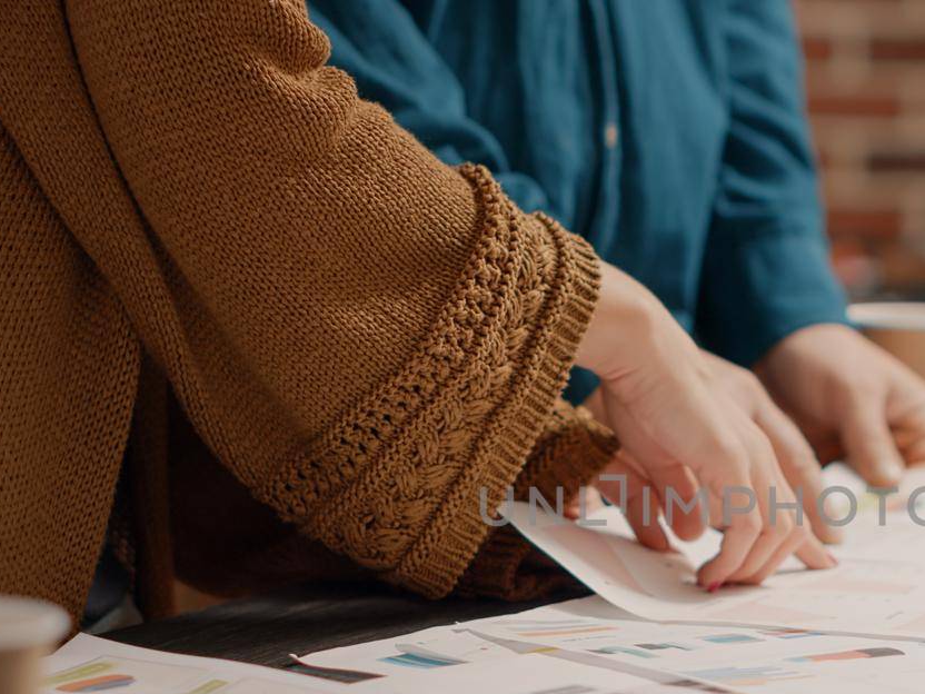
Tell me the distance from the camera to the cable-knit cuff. 35.5 inches
